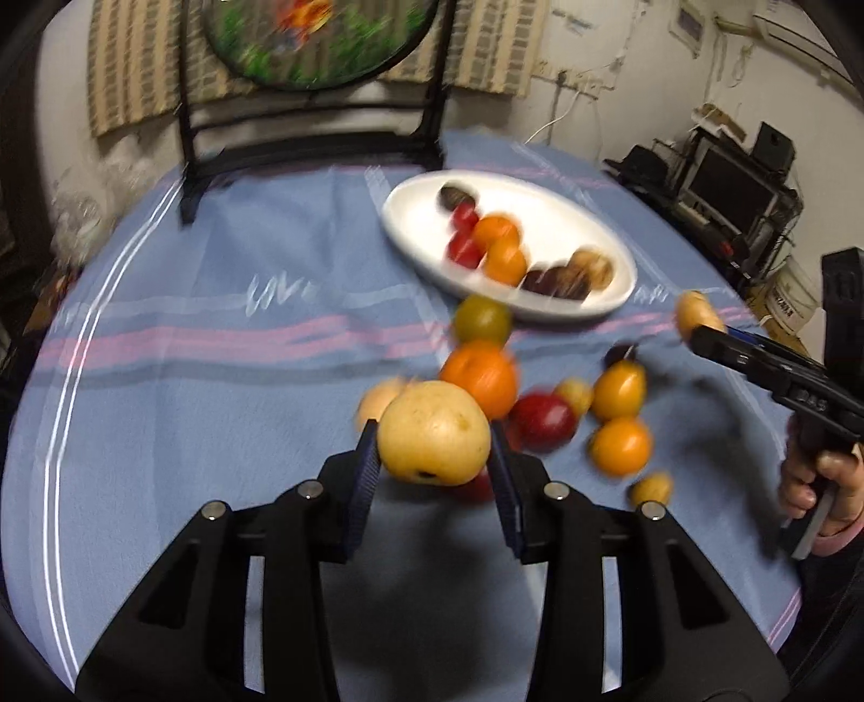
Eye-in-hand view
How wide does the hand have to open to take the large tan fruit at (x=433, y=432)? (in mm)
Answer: 39 mm
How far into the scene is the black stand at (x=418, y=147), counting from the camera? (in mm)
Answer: 419 mm
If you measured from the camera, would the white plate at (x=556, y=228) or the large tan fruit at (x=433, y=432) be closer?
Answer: the large tan fruit
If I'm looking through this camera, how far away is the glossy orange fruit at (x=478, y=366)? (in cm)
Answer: 17.3 cm
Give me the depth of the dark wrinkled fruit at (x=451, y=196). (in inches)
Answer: 13.1 in
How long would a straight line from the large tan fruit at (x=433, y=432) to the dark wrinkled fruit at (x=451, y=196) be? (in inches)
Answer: 11.7 in
